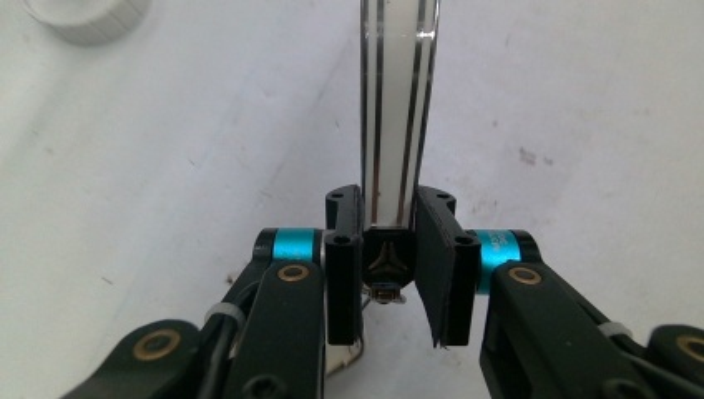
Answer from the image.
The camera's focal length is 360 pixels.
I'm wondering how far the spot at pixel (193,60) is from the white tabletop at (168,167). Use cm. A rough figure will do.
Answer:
5
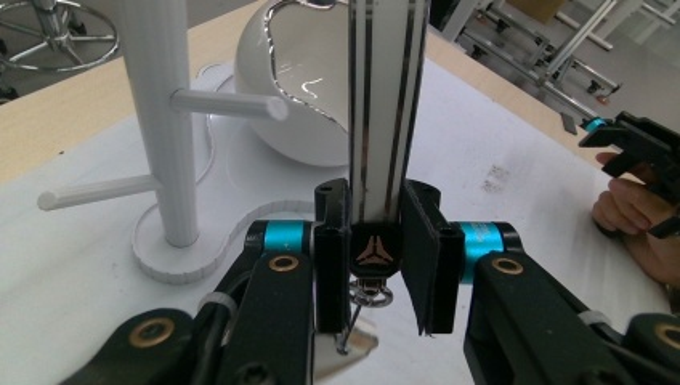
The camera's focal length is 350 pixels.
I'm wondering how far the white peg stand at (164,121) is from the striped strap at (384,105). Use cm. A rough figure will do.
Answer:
10
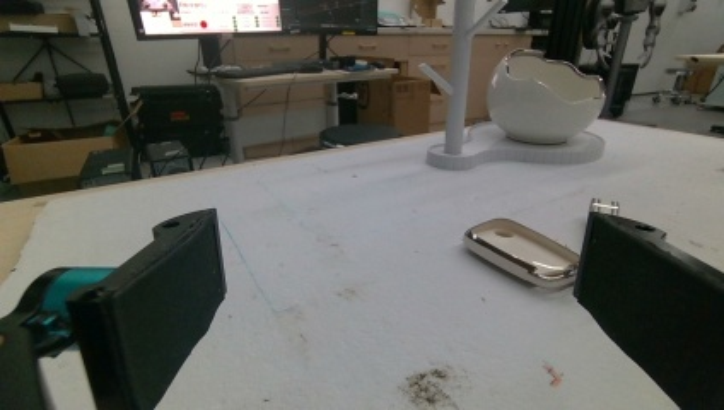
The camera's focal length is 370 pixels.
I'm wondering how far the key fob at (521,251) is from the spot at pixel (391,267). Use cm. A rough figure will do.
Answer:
8
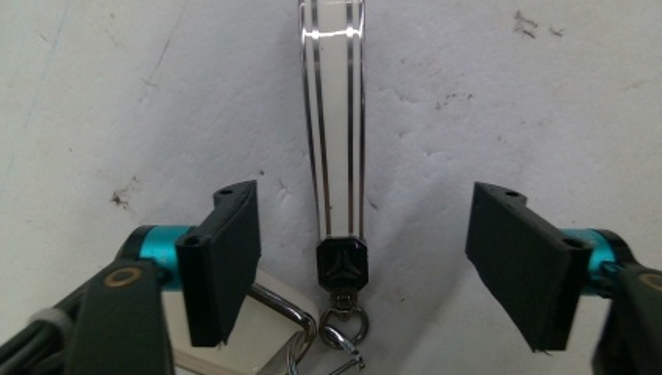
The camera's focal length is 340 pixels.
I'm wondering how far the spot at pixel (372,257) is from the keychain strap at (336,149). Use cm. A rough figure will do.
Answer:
4
